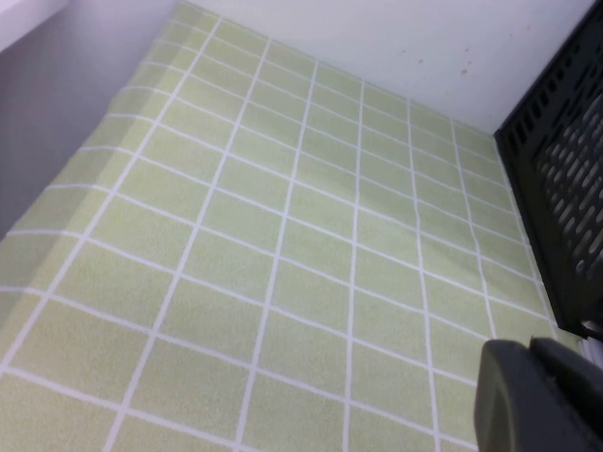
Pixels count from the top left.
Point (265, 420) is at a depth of 26.0 centimeters.
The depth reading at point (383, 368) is 31.2 centimeters.
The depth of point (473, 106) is 59.9 centimeters.
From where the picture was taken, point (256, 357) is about 28.2 centimeters away.
